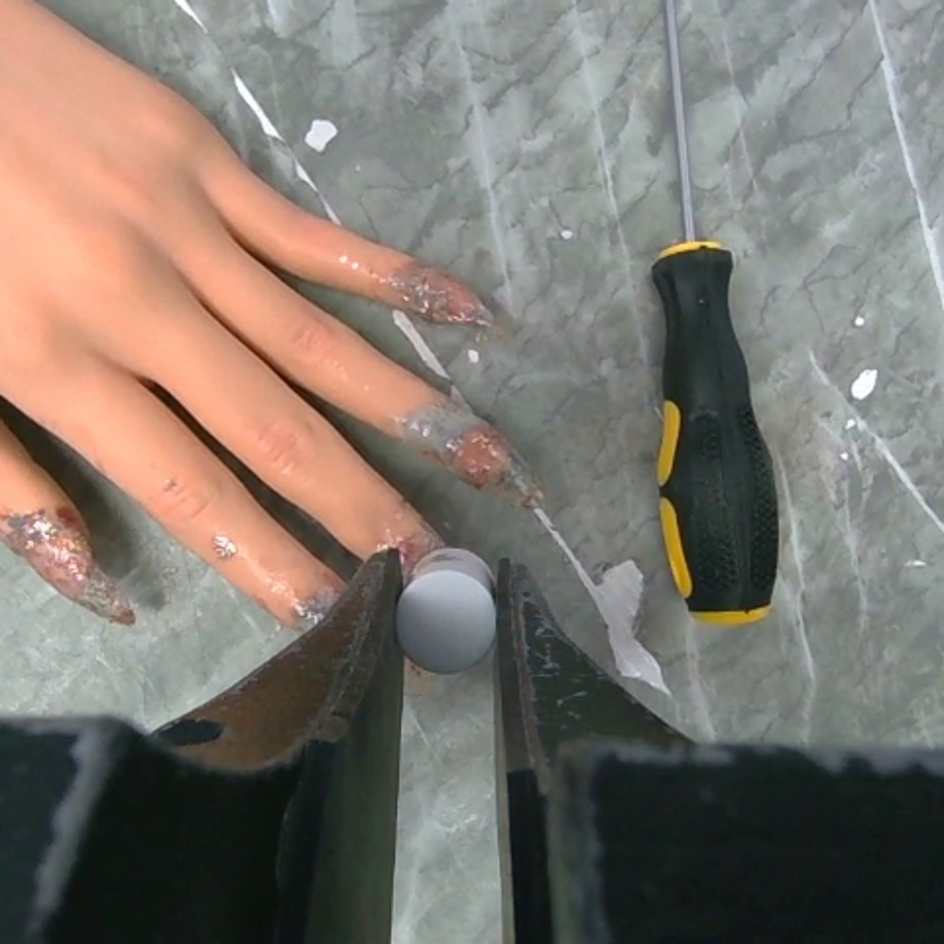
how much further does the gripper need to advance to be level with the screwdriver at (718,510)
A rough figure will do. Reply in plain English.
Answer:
The remaining forward travel before the fingers are even with the screwdriver at (718,510) is 3cm.
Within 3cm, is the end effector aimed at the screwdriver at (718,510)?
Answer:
no
